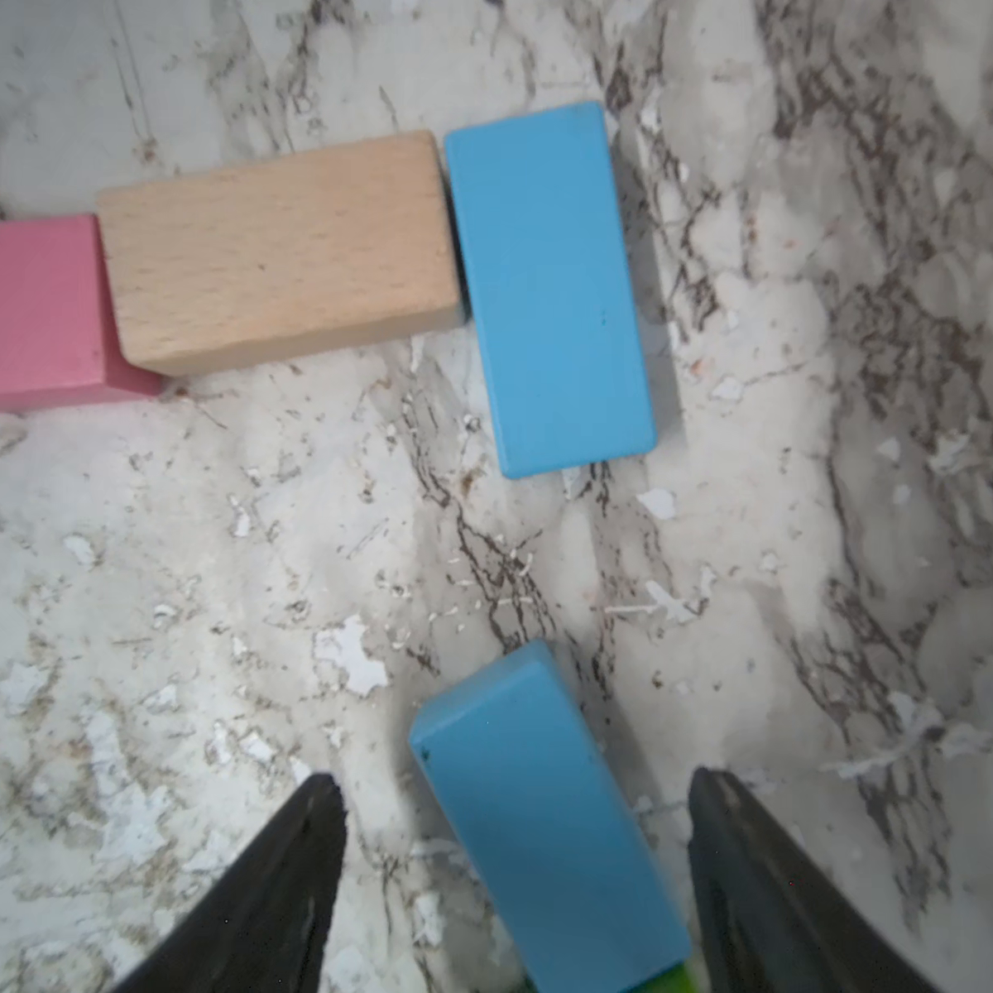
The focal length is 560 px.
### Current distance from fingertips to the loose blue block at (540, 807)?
approximately 0.8 centimeters

